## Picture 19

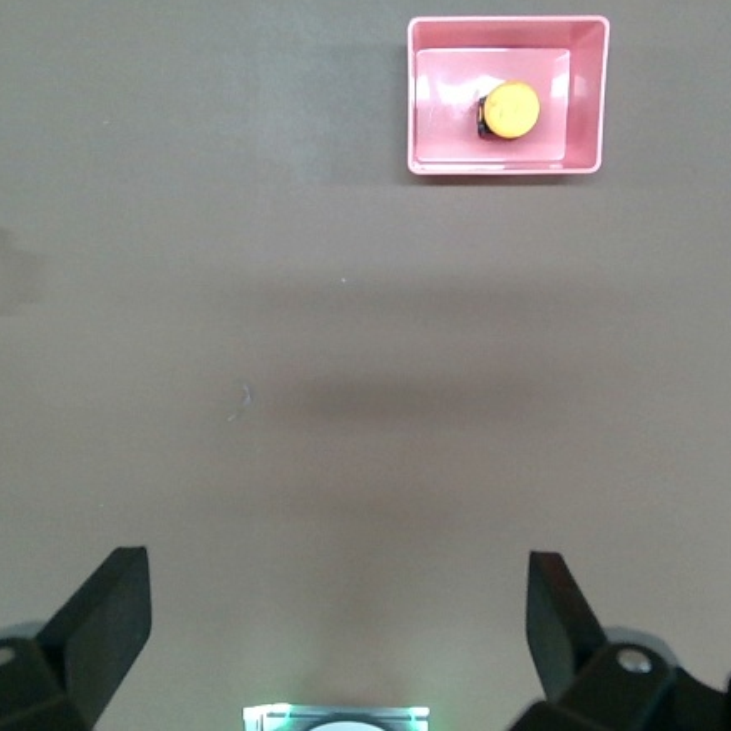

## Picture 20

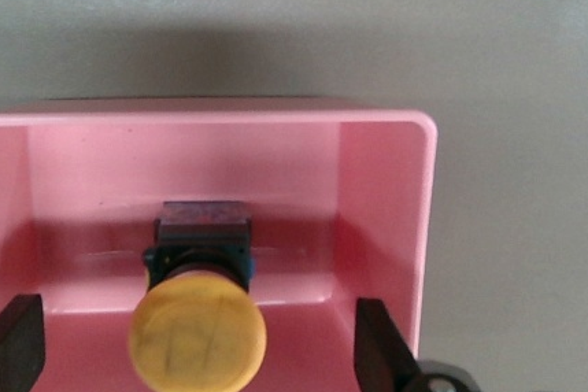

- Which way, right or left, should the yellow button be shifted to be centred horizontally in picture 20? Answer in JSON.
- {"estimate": "right"}
